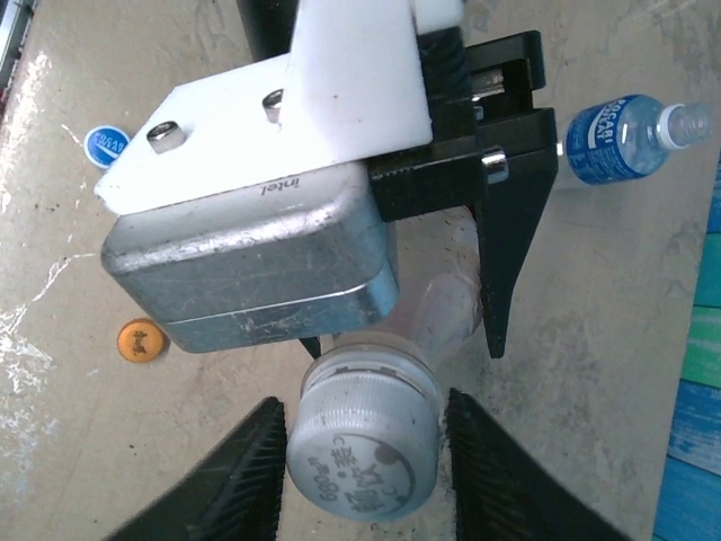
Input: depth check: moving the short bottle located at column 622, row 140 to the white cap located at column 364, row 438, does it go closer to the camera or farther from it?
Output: Closer.
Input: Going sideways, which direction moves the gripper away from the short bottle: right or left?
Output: Left.
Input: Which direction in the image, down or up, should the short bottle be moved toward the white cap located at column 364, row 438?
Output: Down.
